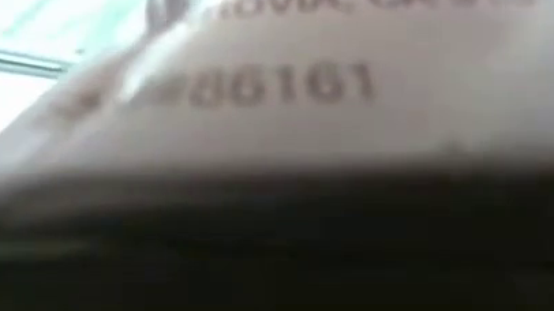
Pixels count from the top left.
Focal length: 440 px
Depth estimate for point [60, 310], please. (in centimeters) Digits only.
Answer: 5.3
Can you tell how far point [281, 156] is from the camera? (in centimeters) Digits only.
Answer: 5.0
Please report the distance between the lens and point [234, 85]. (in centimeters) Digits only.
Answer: 5.7
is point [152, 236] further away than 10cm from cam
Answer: no
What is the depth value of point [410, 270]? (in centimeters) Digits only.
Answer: 4.9
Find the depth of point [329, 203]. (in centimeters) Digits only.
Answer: 4.8
